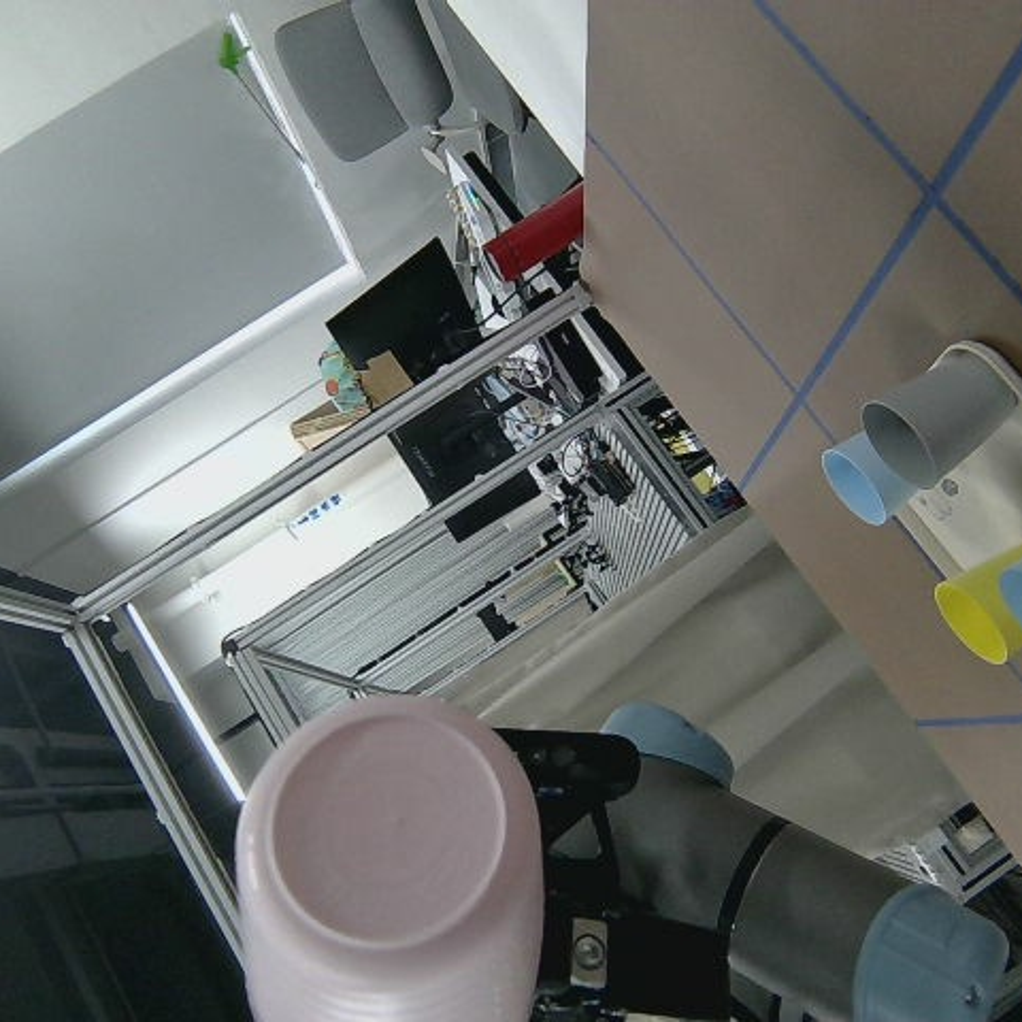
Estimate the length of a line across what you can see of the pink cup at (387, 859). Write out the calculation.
Physical size ≈ 5.9 cm
Edge pixels: (237, 859), (539, 859)
Apparent size = 539 - 237 = 302 px
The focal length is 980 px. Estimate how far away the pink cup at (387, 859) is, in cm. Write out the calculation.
Distance from the camera = focal length * physical size / apparent size = 980 * 5.9 / 302 = 19.1 cm
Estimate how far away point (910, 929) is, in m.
0.439
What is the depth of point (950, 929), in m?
0.438
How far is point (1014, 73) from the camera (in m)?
0.533
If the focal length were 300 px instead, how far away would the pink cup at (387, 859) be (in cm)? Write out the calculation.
Distance from the camera = focal length * physical size / apparent size = 300 * 5.9 / 302 = 5.9 cm
